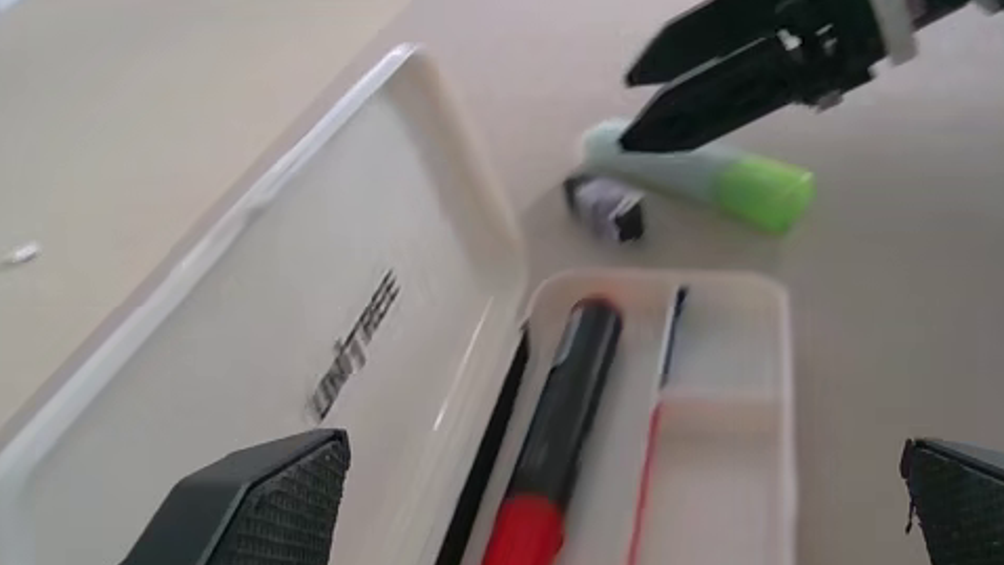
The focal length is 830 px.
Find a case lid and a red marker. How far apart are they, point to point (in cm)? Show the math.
Case lid: pixel (351, 297), depth ≈ 20.0 cm
Red marker: pixel (524, 542), depth ≈ 20.3 cm
Offset across the image ≈ 7.3 cm
Depth offset = 20.3 - 20.0 = 0.3 cm
Total distance = √(offset across the image² + depth offset²) = √(7.3² + 0.3²) = 7.3 cm
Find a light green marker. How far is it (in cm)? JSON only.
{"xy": [763, 192], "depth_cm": 31.9}
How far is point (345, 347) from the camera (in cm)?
19.7
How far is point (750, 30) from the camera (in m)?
0.30
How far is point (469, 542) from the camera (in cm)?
21.8
